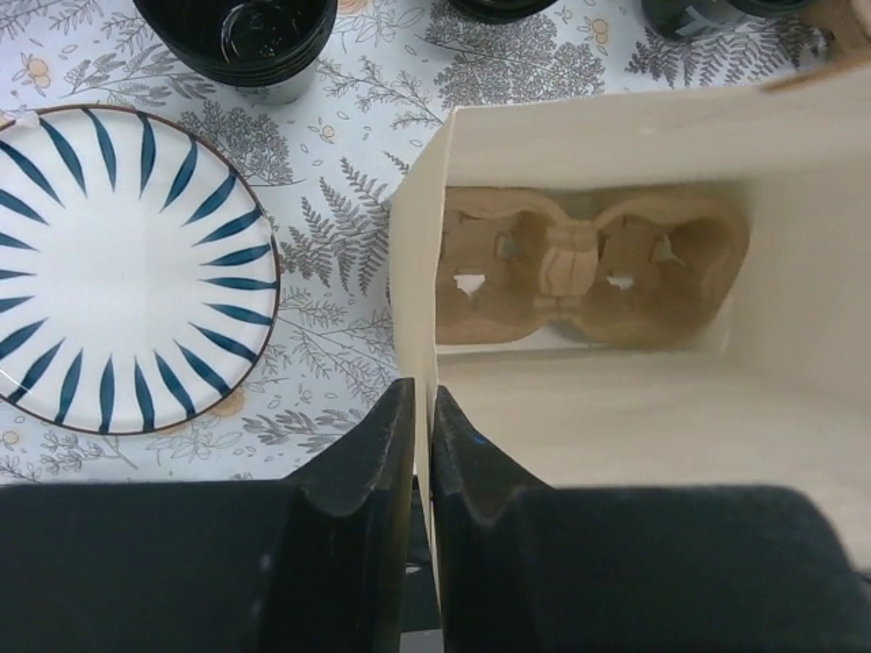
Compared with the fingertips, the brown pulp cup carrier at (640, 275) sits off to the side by 14.7 cm right.
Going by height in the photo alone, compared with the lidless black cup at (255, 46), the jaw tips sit lower.
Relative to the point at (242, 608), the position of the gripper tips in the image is higher.
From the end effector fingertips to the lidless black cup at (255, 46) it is 26.7 cm.
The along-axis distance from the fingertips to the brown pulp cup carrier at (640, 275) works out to 18.1 cm.
